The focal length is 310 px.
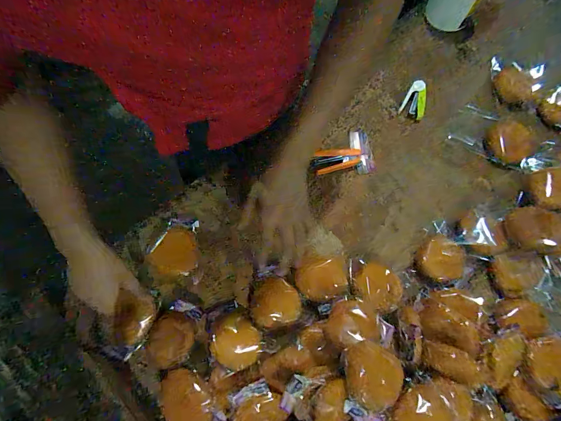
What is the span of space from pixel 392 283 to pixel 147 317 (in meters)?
0.414

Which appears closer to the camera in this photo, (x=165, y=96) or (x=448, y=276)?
(x=165, y=96)

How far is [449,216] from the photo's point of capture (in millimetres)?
580

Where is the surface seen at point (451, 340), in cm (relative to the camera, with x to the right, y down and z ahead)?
(25.5, 19.3, 46.2)

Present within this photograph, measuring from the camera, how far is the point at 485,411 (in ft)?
1.483

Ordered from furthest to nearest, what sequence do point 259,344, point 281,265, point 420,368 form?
point 281,265
point 259,344
point 420,368

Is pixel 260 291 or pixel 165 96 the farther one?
pixel 260 291

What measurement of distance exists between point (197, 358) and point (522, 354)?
1.683ft

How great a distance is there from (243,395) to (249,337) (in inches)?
3.14

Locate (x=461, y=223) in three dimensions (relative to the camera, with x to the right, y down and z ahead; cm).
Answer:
(33.7, 2.3, 56.9)

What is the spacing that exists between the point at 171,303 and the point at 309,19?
503 mm

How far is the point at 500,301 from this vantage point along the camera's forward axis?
0.513 m

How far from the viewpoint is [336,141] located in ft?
2.048

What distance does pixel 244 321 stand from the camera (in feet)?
1.689

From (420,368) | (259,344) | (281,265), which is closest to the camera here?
(420,368)

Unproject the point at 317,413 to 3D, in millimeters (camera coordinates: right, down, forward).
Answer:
(51, 274, 423)

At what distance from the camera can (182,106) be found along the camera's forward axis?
0.499 meters

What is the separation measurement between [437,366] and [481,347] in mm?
73

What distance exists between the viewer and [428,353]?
0.455 metres

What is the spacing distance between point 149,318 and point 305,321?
10.19 inches

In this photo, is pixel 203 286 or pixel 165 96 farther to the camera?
pixel 203 286

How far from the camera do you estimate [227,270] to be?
0.555m

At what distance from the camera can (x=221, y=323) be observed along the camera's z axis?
51.4 centimetres
